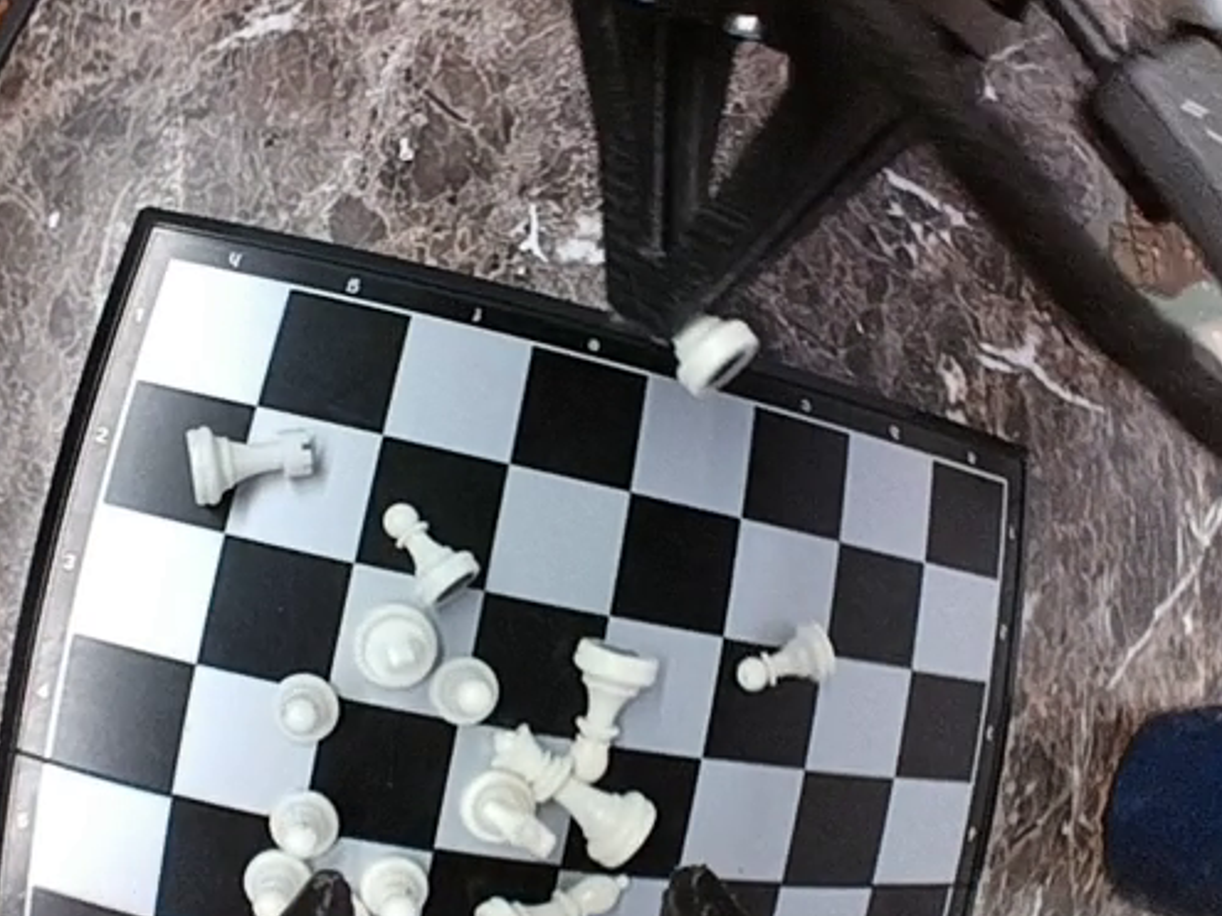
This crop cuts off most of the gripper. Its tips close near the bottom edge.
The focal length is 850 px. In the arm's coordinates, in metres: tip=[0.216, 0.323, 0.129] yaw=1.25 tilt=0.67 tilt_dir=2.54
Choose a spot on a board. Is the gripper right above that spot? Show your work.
Board: pixel (648, 517)
Where the gripper would land: (421, 782)
Offset right in the picture ≈ 0.057 m
Offset up in the picture ≈ 0.064 m
Picture right, in the arm's axes = (cos(yaw), sin(yaw)) = (cos(1.25), sin(1.25)) = (0.315, 0.949)
Picture up, in the arm's axes = (-sin(yaw), cos(yaw)) = (-0.949, 0.315)
Move = offset right × picture right + offset up × picture up = 0.057 × (0.315, 0.949) + 0.064 × (-0.949, 0.315) = (-0.043, 0.074) m
Goal = tip + move = (0.216, 0.323) + (-0.043, 0.074) = (0.173, 0.397) m
Distance to move = √((-0.043)² + 0.074²) = 0.086 m
Lined up (within 0.02 m)? 0.086 ≥ 0.02, so no
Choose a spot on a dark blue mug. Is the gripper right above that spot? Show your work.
Dark blue mug: pixel (1213, 813)
Where the gripper would land: (421, 782)
Offset right in the picture ≈ 0.248 m
Offset up in the picture ≈ -0.039 m
Picture right, in the arm's axes = (cos(yaw), sin(yaw)) = (cos(1.25), sin(1.25)) = (0.315, 0.949)
Picture up, in the arm's axes = (-sin(yaw), cos(yaw)) = (-0.949, 0.315)
Move = offset right × picture right + offset up × picture up = 0.248 × (0.315, 0.949) + (-0.039) × (-0.949, 0.315) = (0.115, 0.223) m
Goal = tip + move = (0.216, 0.323) + (0.115, 0.223) = (0.331, 0.546) m
Distance to move = √(0.115² + 0.223²) = 0.251 m
Lined up (within 0.02 m)? 0.251 ≥ 0.02, so no
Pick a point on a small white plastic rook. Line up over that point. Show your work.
Small white plastic rook: pixel (220, 465)
Where the gripper would land: (421, 782)
Offset right in the picture ≈ -0.047 m
Offset up in the picture ≈ 0.071 m
Picture right, in the arm's axes = (cos(yaw), sin(yaw)) = (cos(1.25), sin(1.25)) = (0.315, 0.949)
Picture up, in the arm's axes = (-sin(yaw), cos(yaw)) = (-0.949, 0.315)
Move = offset right × picture right + offset up × picture up = -0.047 × (0.315, 0.949) + 0.071 × (-0.949, 0.315) = (-0.082, -0.022) m
Goal = tip + move = (0.216, 0.323) + (-0.082, -0.022) = (0.134, 0.301) m
Distance to move = √((-0.082)² + (-0.022)²) = 0.085 m
Already lined up (within 0.02 m)? 0.085 ≥ 0.02, so no
